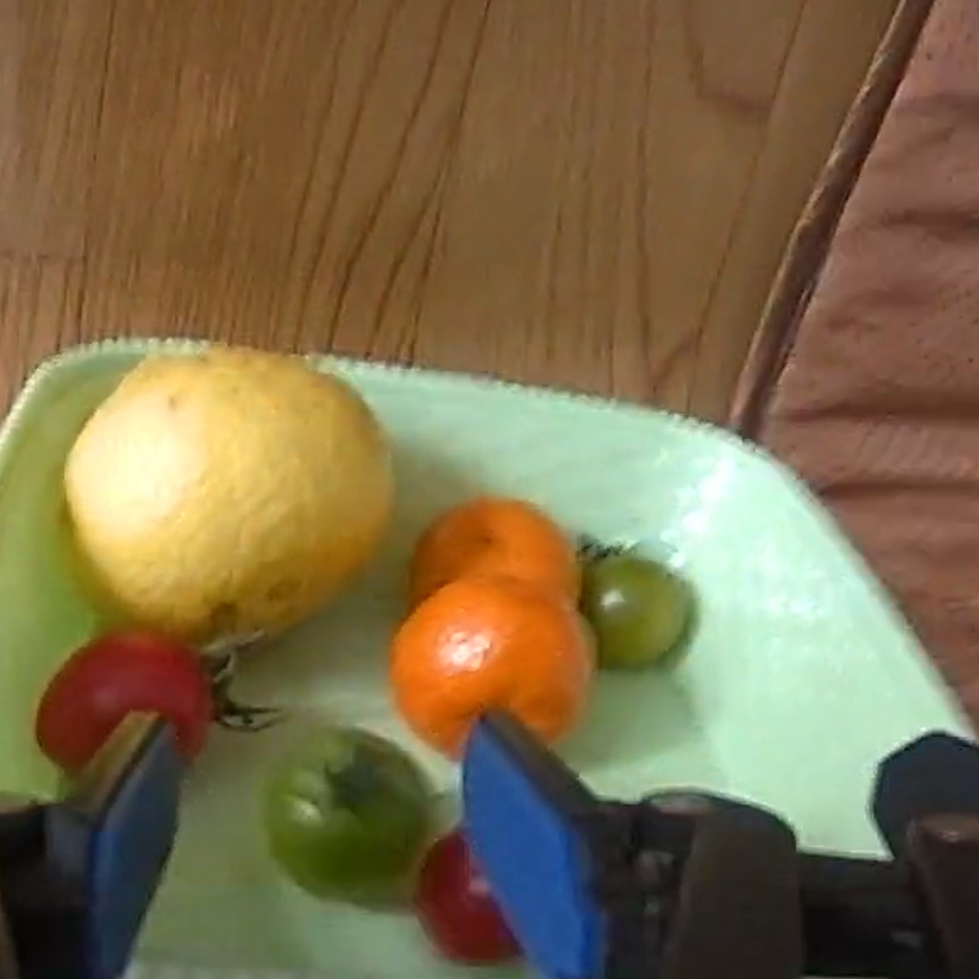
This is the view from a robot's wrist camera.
To grasp the green tomato seen at [351, 812], what opening width is needed? Answer in cm. Answer: ~2.8cm
What width must the gripper clear to close on the lemon seen at [227, 490]? Answer in cm. Answer: ~6.2cm
what is distance of the lemon seen at [227, 490] to the camera
Answer in cm. Answer: ~22.8cm
Can you tell how far the green tomato seen at [351, 812] is from the camera? Answer in cm. Answer: ~20.4cm
